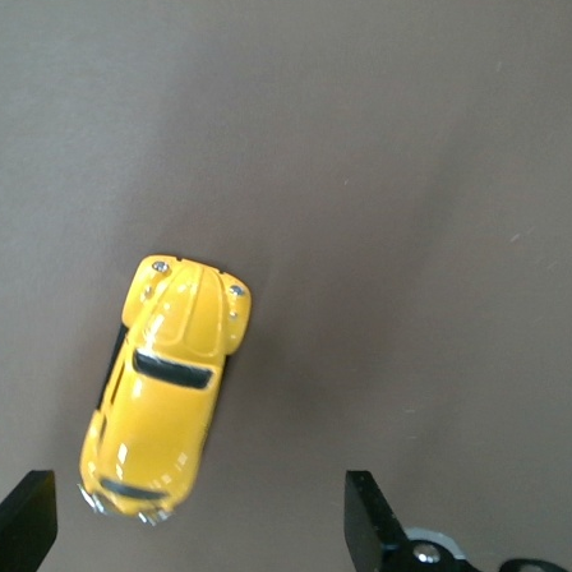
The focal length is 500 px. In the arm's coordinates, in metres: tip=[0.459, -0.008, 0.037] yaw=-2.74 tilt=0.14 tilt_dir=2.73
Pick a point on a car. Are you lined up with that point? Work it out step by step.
Car: at (165, 390)
Where the gripper would land: (199, 451)
Error right in the picture ~ -0.012 m
Error up in the picture ~ 0.026 m
Picture right, in the arm's axes = (cos(yaw), sin(yaw)) = (cos(-2.74), sin(-2.74)) = (-0.920, -0.391)
Picture up, in the arm's axes = (-sin(yaw), cos(yaw)) = (0.391, -0.920)
Move = error right * picture right + error up * picture up = -0.012 * (-0.920, -0.391) + 0.026 * (0.391, -0.920) = (0.021, -0.019) m
Target = tip + move = (0.459, -0.008) + (0.021, -0.019) = (0.480, -0.027) m
Length of the move = sqrt(0.021**2 + (-0.019)**2) = 0.028 m
Lined up (within 0.02 m)? 0.028 >= 0.02, so no
